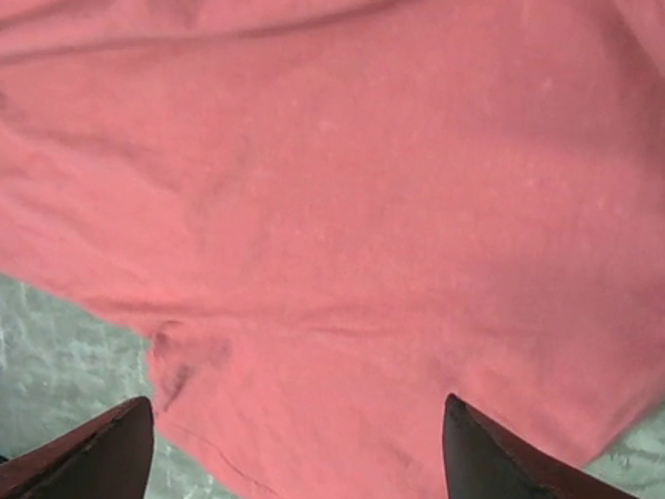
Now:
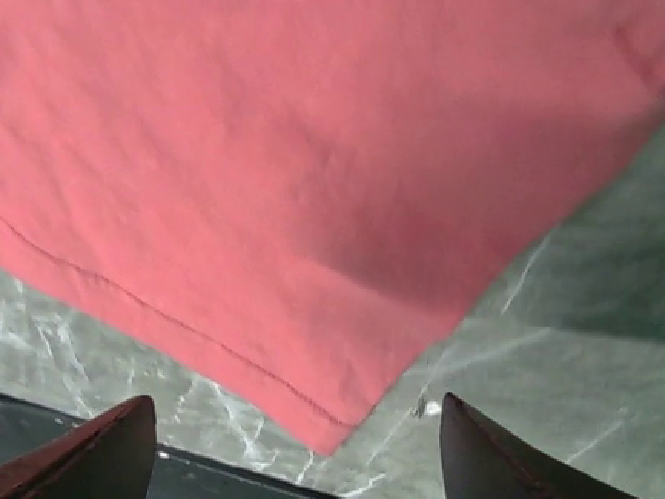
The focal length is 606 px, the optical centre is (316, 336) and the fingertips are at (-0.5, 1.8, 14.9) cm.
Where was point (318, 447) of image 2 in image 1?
out of view
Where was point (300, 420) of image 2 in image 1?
out of view
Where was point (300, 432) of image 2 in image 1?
out of view
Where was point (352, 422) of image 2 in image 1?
out of view
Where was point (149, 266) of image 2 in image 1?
[300, 488]
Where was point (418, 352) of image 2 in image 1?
out of view
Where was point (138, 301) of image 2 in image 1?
out of view
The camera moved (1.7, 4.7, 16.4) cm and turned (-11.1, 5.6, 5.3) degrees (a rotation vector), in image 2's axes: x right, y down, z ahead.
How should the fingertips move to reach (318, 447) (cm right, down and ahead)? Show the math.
In image 1: out of view, so can't triangulate
Depth by eye ~ 24.2 cm
Right of the camera = (x - centre x) * depth / focal length = (318 - 316) * 24.2 / 606 = 0.1 cm
Down from the camera = (y - centre y) * depth / focal length = (447 - 336) * 24.2 / 606 = 4.4 cm
From the fingertips = (right, down, depth) - fingertips = (0.1, 4.4, 24.2) - (-0.5, 1.8, 14.9) = (0.6, 2.6, 9.3) cm
Is that point where the fingertips would close? no
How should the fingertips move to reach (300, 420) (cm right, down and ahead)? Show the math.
In image 1: out of view, so can't triangulate
Depth by eye ~ 23.4 cm
Right of the camera = (x - centre x) * depth / focal length = (300 - 316) * 23.4 / 606 = -0.6 cm
Down from the camera = (y - centre y) * depth / focal length = (420 - 336) * 23.4 / 606 = 3.2 cm
From the fingertips = (right, down, depth) - fingertips = (-0.6, 3.2, 23.4) - (-0.5, 1.8, 14.9) = (-0.1, 1.4, 8.5) cm
Is that point where the fingertips would close? no
